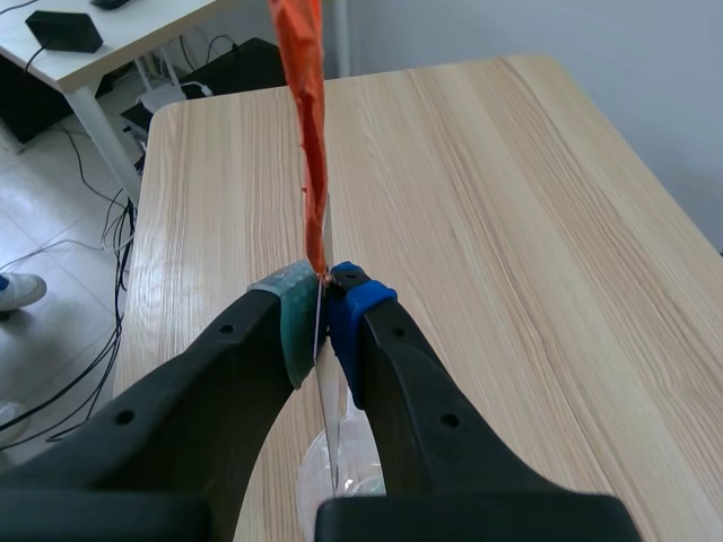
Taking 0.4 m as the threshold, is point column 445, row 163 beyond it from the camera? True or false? True.
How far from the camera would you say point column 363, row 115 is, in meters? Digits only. 0.609
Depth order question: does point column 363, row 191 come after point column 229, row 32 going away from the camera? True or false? False.
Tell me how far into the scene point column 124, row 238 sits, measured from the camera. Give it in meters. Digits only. 1.585
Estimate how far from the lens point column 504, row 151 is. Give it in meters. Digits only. 0.558
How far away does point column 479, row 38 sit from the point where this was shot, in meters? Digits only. 1.037
